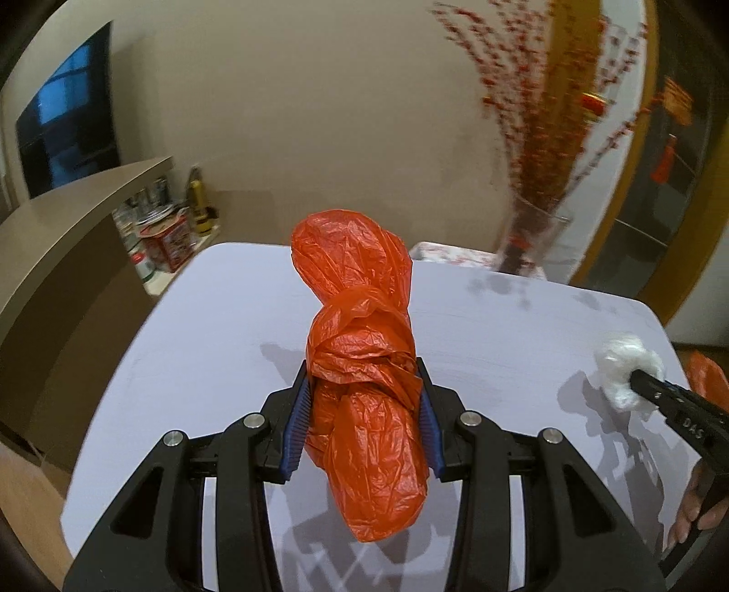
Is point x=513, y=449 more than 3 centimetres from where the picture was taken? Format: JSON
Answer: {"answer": true}
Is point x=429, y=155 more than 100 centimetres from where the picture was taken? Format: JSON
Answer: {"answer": false}
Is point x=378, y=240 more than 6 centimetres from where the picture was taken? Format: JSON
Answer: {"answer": true}
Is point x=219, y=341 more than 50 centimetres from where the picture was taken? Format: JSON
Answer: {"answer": false}
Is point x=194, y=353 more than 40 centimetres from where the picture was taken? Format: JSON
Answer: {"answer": false}
